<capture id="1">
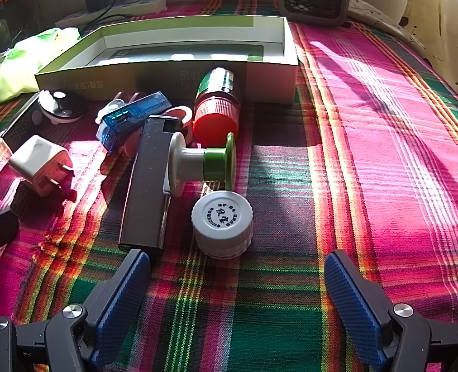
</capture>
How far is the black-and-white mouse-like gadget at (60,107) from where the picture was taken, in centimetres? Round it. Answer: roughly 20 centimetres
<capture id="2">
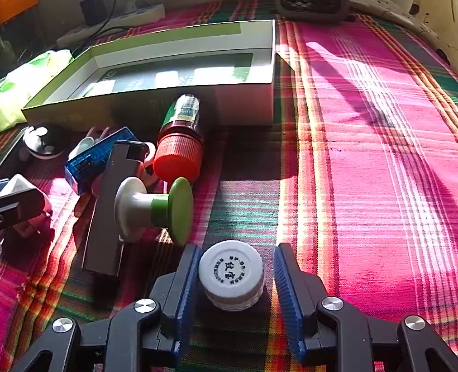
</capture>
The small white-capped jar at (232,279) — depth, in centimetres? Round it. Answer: roughly 11 centimetres
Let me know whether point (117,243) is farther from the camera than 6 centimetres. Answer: yes
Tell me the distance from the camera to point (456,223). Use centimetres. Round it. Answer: roughly 12 centimetres
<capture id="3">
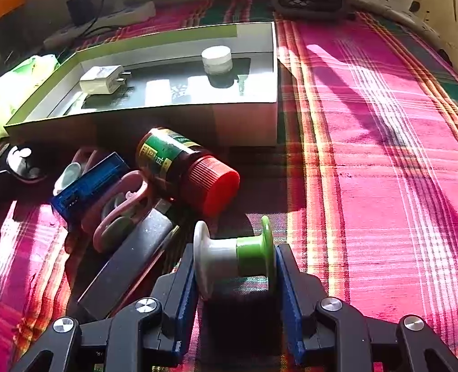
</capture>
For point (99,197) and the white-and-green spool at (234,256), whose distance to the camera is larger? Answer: point (99,197)
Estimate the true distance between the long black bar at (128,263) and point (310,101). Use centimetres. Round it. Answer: roughly 17 centimetres
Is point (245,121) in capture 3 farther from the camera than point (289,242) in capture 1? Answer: yes
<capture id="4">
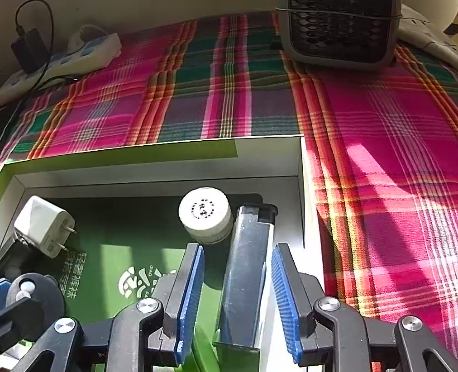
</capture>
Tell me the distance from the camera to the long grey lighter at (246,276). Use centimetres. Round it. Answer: roughly 13 centimetres
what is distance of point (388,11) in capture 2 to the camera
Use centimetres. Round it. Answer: roughly 36 centimetres
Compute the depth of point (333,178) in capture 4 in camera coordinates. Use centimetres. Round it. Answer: roughly 17 centimetres
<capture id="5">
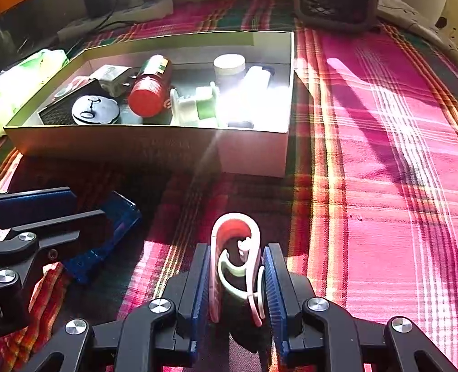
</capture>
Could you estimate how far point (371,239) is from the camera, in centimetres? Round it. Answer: roughly 13 centimetres
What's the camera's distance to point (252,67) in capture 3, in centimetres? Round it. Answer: roughly 25 centimetres
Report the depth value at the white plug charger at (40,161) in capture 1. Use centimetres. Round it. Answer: roughly 15 centimetres
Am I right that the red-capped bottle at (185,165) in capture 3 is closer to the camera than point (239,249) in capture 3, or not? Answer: no
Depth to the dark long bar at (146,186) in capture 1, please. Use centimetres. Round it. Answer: roughly 14 centimetres
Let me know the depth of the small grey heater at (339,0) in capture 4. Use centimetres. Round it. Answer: roughly 19 centimetres
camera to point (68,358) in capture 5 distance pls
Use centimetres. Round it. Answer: roughly 5 centimetres
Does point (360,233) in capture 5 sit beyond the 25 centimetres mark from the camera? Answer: no
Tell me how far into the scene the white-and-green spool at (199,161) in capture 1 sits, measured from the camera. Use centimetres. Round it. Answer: roughly 14 centimetres
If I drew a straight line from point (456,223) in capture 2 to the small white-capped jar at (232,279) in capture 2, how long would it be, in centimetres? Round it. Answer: roughly 13 centimetres
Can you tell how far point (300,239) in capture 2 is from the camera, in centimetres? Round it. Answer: roughly 13 centimetres
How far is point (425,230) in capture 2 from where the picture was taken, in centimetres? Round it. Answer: roughly 12 centimetres
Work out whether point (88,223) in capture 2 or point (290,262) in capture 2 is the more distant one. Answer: point (88,223) in capture 2
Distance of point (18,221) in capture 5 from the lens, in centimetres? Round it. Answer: roughly 12 centimetres
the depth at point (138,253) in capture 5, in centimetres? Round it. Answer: roughly 14 centimetres
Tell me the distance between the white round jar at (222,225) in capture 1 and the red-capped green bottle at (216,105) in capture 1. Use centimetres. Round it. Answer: roughly 8 centimetres
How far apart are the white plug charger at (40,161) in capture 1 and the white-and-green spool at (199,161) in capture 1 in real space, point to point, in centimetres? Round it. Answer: roughly 10 centimetres
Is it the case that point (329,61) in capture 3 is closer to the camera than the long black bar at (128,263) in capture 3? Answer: no
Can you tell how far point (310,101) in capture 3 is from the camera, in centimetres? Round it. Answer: roughly 21 centimetres
